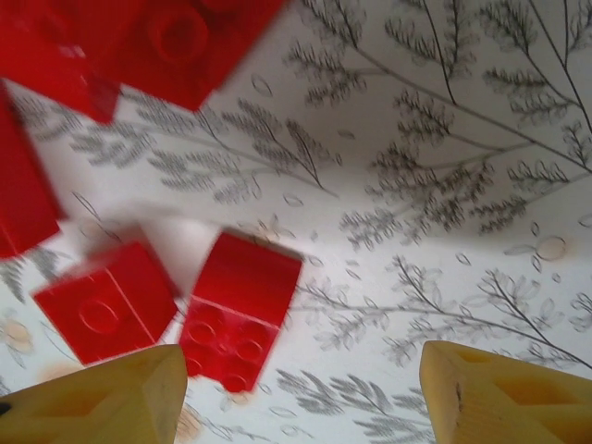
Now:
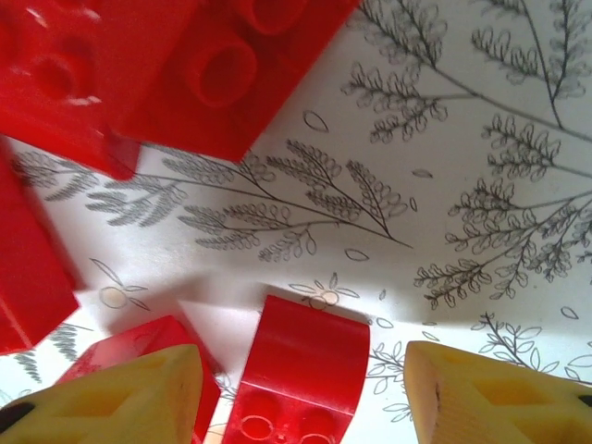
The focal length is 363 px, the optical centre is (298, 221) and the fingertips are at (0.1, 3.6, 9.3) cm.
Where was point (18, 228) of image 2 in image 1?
[13, 160]
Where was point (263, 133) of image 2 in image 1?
[218, 91]
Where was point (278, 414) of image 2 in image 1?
[221, 324]
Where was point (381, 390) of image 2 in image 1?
[313, 320]
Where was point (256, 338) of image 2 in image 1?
[206, 262]
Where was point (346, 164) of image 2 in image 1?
[285, 123]
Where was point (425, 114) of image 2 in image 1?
[348, 85]
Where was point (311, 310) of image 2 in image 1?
[256, 247]
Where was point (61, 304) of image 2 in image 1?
[44, 226]
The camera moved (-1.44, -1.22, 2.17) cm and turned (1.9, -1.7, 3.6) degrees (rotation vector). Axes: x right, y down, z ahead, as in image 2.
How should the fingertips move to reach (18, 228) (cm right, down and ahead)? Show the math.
In image 1: (13, 160)
Lens distortion: small
Without the rotation = (13, 160) rotated by (-1.9, 1.7, -3.6) degrees = (28, 191)
Shift in y = 191 − 228 = -37 px
Pixels from centre = 191 − 221 = -30 px
Depth = (focal length × move down − pixels from centre × move ahead) ÷ shift = (363 × (-1.22) − (-30) × 2.17) ÷ (-37) = (-442.86 − (-65.1)) ÷ (-37) = -377.76 ÷ (-37) = 10.2 cm
Right of the camera = (x − centre x) × depth ÷ focal length = (18 − 298) × 10.2 ÷ 363 = -7.9 cm
Down from the camera = (y − centre y) × depth ÷ focal length = (228 − 221) × 10.2 ÷ 363 = 0.2 cm
Offset = (right, down, depth) − fingertips = (-7.9, 0.2, 10.2) − (0.1, 3.6, 9.3) = (-8.0, -3.4, 0.9) cm
Would closing now pinch that exact spot? no
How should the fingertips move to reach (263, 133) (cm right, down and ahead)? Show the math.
In image 1: (218, 91)
Lens distortion: small
Without the rotation = (218, 91) rotated by (-1.9, 1.7, -3.6) degrees = (223, 110)
Shift in x = 223 − 263 = -40 px
Pixels from centre = 223 − 298 = -75 px
Depth = (focal length × move right − pixels from centre × move ahead) ÷ shift = (363 × (-1.44) − (-75) × 2.17) ÷ (-40) = (-522.72 − (-162.75)) ÷ (-40) = -359.97 ÷ (-40) = 9.0 cm
Right of the camera = (x − centre x) × depth ÷ focal length = (263 − 298) × 9.0 ÷ 363 = -0.9 cm
Down from the camera = (y − centre y) × depth ÷ focal length = (133 − 221) × 9.0 ÷ 363 = -2.2 cm
Offset = (right, down, depth) − fingertips = (-0.9, -2.2, 9.0) − (0.1, 3.6, 9.3) = (-1.0, -5.8, -0.3) cm
Would closing now pinch that exact spot? no
